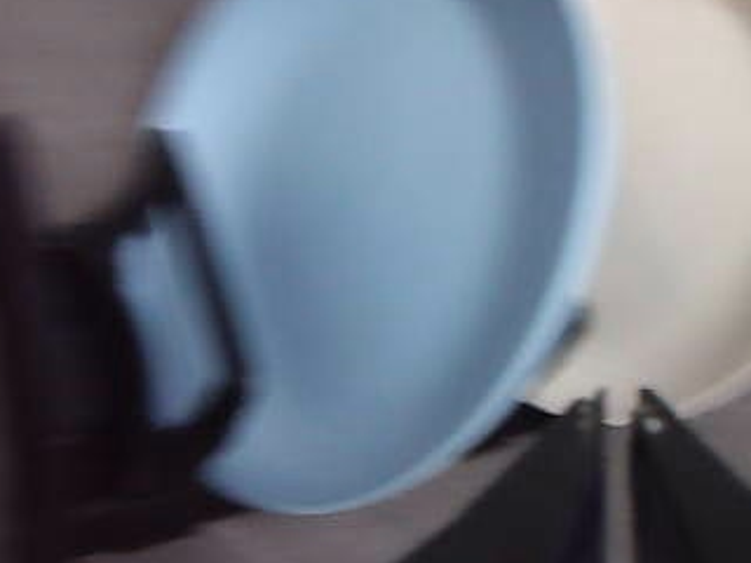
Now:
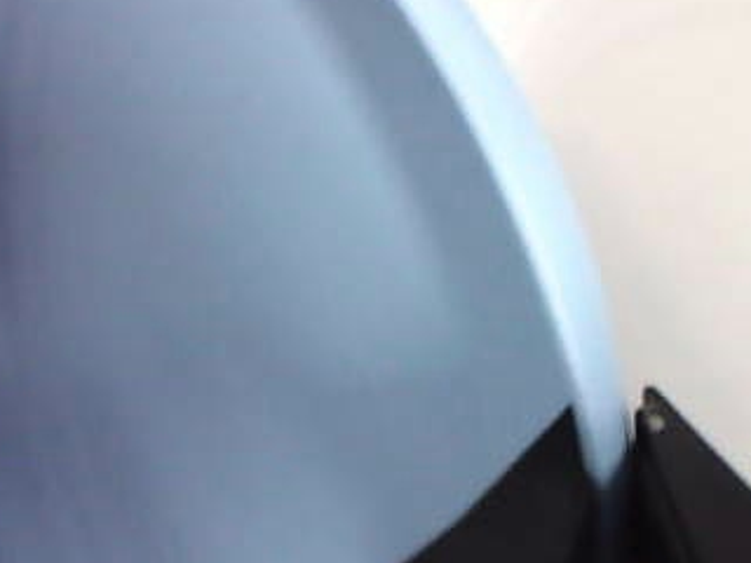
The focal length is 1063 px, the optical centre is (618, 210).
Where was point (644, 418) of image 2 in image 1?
on the gripper
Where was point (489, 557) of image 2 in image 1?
on the gripper
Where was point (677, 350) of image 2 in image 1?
[603, 245]
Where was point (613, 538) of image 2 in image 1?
on the gripper
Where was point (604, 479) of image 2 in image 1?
on the gripper
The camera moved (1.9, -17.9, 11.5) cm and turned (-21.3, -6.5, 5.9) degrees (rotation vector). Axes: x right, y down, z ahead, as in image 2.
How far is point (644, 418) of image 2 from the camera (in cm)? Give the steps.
In image 1: it moves with the camera, so can't triangulate
Estimated depth: about 12.1 cm
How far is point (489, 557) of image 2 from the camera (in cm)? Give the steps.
In image 1: it moves with the camera, so can't triangulate
Estimated depth: about 9.0 cm
